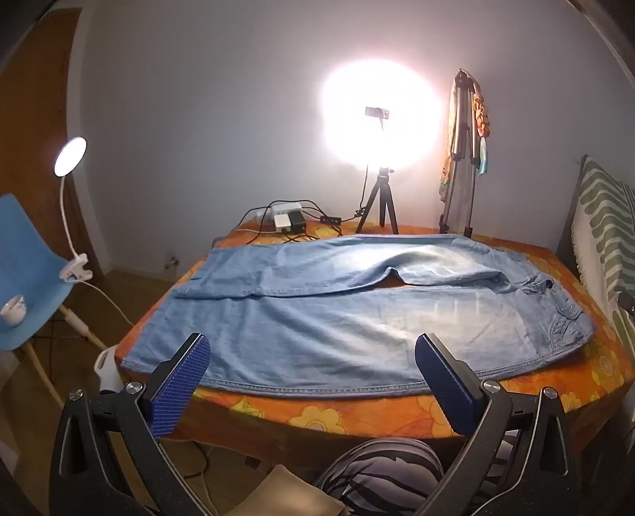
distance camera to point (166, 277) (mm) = 1100
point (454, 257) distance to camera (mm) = 521
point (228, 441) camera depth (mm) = 307
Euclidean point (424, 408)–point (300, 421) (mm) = 152
